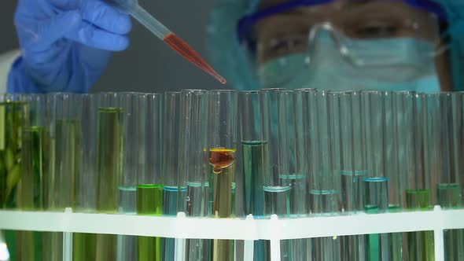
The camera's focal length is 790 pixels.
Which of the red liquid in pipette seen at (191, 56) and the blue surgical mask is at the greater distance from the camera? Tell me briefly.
The blue surgical mask sits farther back.
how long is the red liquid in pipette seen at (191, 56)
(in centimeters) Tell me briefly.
That's around 4 centimetres.
